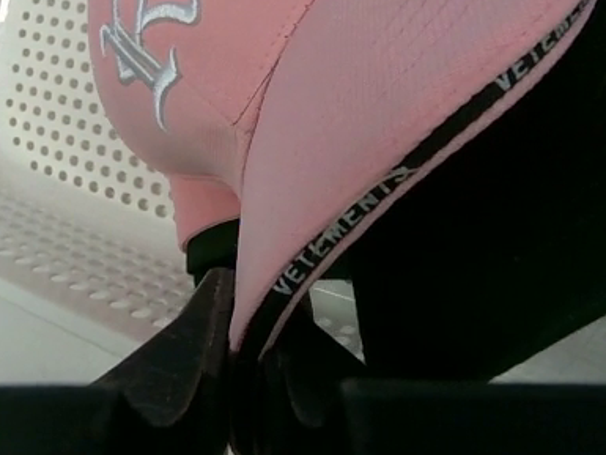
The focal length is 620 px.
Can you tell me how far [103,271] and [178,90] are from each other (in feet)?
0.465

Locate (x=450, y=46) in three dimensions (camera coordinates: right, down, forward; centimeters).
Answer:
(2.5, -3.1, 10.8)

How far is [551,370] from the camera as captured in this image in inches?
10.46

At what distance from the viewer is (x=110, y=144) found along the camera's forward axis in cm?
33.5

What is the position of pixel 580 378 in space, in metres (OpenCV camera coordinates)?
(0.111, 0.060, 0.262)

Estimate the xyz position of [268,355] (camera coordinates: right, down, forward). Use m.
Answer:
(-0.006, 0.020, 0.097)

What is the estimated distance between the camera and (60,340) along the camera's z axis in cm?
36.2

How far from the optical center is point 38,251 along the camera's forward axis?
294 millimetres

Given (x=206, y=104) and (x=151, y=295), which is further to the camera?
(x=151, y=295)

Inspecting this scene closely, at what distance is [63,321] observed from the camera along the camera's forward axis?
0.816ft

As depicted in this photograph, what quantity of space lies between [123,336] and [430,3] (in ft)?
0.578

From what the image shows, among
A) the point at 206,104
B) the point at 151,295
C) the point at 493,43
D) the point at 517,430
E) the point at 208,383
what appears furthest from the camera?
the point at 151,295

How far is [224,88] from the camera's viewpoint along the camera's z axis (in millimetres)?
164

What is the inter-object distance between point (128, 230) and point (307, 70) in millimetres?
223

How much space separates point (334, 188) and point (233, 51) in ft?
0.232

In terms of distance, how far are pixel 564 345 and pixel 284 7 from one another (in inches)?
7.38

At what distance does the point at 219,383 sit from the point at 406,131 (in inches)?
1.94

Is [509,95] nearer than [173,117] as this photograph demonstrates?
Yes

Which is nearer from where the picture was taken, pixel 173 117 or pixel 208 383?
pixel 208 383

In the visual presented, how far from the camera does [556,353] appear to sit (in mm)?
264

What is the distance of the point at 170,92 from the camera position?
0.580 ft

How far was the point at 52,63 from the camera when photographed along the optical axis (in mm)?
348

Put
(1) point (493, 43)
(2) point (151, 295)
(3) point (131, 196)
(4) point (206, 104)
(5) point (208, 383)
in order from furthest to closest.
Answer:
(3) point (131, 196) > (2) point (151, 295) > (4) point (206, 104) > (1) point (493, 43) > (5) point (208, 383)
